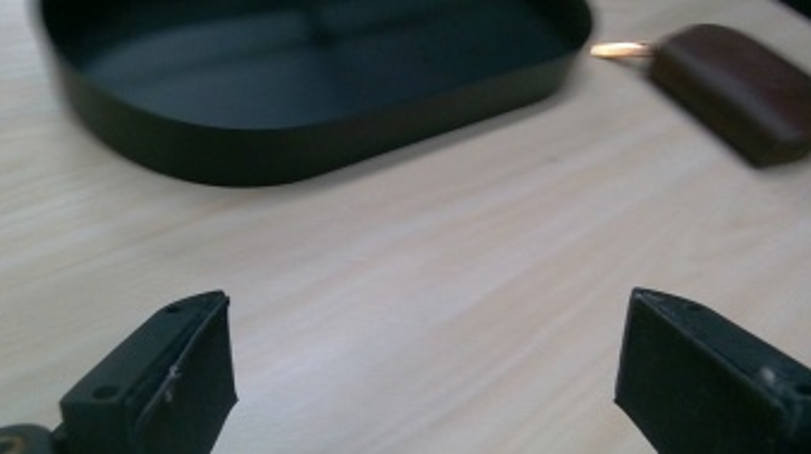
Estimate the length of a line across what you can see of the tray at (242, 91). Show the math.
Real size ≈ 23.5 cm
Opposite edges: (65, 93), (553, 93)
Size in pixels = 553 - 65 = 488 px
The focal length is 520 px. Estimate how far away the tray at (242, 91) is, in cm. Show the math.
Depth = focal length × real size / size in pixels = 520 × 23.5 / 488 = 25.0 cm
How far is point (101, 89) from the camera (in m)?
0.18
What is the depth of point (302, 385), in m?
0.17
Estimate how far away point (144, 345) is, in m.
0.08
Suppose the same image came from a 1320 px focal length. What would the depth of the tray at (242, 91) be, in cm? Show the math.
Depth = focal length × real size / size in pixels = 1320 × 23.5 / 488 = 63.6 cm
